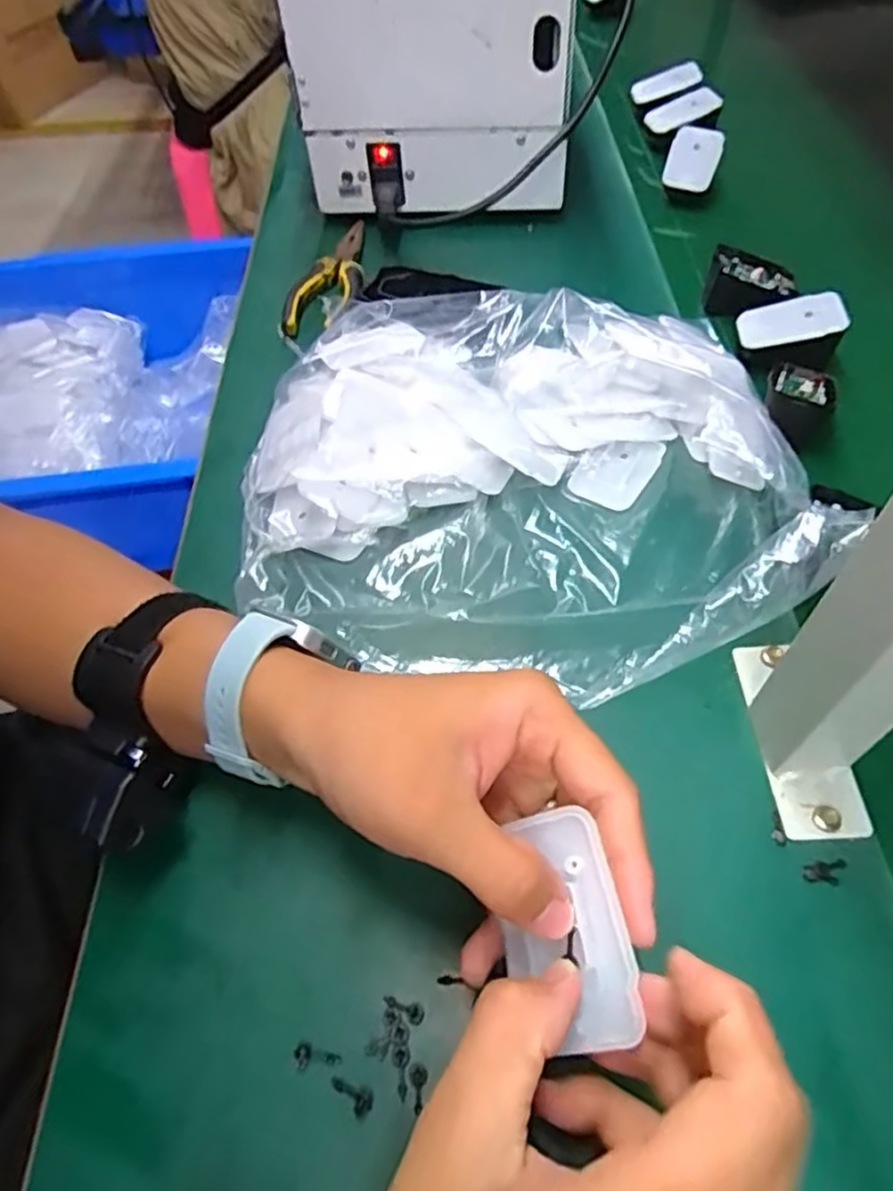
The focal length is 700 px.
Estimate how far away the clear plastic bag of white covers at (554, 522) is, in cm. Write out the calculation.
Edge pixels: (265, 422), (868, 531)
Real size across the view ≈ 36.6 cm
Size in pixels = sqrt((868 - 265)^2 + (531 - 422)^2) = 613 px
Distance = focal length * real size / size in pixels = 700 * 36.6 / 613 = 41.8 cm
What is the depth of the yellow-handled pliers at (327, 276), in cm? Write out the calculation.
Edge pixels: (362, 220), (291, 347)
Real size across the view ≈ 11.5 cm
Size in pixels = sqrt((362 - 291)^2 + (347 - 220)^2) = 145 px
Distance = focal length * real size / size in pixels = 700 * 11.5 / 145 = 55.5 cm
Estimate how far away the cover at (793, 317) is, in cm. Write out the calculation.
Edge pixels: (737, 334), (846, 309)
Real size across the view ≈ 7.9 cm
Size in pixels = sqrt((846 - 737)^2 + (334 - 309)^2) = 112 px
Distance = focal length * real size / size in pixels = 700 * 7.9 / 112 = 49.4 cm
